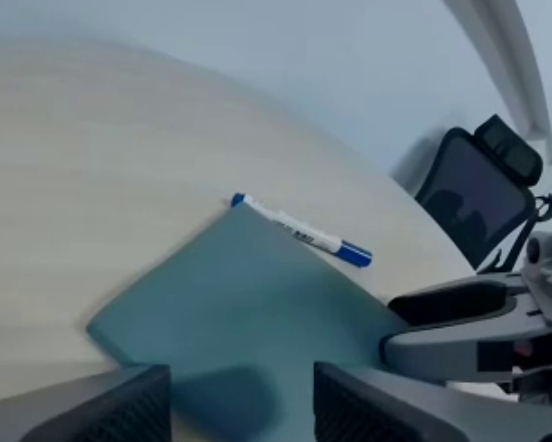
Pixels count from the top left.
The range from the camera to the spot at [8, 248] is 11.1 cm.
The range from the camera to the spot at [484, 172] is 115.0 cm.
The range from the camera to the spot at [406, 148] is 128.9 cm.
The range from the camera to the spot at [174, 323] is 11.4 cm.
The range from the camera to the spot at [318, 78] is 85.6 cm.
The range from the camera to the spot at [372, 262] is 29.1 cm.
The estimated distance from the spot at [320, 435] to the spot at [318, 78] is 95.8 cm.
